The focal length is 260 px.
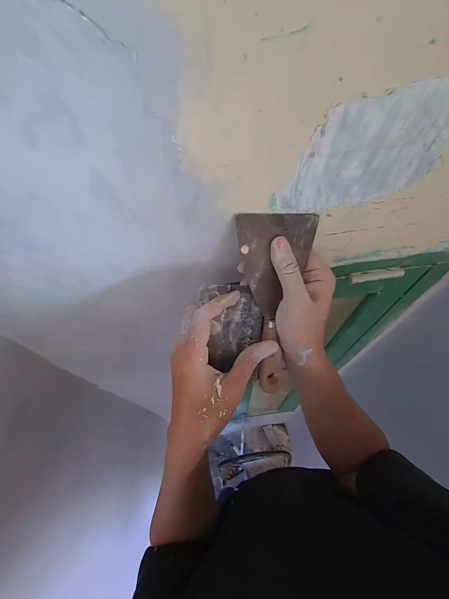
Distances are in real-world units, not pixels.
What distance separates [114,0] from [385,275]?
0.402m

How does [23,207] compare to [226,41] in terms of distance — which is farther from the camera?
[23,207]

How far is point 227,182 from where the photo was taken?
215 millimetres

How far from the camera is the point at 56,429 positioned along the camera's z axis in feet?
1.588

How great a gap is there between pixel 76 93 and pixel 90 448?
24.19 inches

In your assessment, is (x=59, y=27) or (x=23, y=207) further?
(x=23, y=207)

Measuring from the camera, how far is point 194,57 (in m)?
0.146

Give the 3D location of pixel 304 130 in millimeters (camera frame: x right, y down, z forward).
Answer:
(60, -126, 191)

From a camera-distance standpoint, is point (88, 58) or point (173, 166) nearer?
point (88, 58)

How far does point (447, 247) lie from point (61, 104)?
44.0 cm

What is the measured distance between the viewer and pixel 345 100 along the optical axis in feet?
0.585

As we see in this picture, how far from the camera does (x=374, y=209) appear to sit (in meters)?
0.268

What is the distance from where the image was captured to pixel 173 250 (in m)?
0.272

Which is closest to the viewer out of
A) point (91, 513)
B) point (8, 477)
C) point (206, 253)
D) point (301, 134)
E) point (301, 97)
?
point (301, 97)

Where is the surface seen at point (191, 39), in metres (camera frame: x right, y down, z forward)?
(-0.018, -0.142, 0.140)

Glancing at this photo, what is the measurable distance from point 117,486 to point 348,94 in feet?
2.439

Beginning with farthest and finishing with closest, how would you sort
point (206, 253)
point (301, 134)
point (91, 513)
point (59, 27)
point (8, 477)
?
point (91, 513)
point (8, 477)
point (206, 253)
point (301, 134)
point (59, 27)

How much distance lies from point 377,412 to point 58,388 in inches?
24.56

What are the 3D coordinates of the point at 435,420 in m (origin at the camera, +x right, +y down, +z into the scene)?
(0.336, 0.193, 0.408)

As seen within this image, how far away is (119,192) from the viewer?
20.6 centimetres

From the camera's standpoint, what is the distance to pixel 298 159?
209 millimetres

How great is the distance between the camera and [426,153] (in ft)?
0.729

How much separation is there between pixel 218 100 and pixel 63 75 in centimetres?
8.9
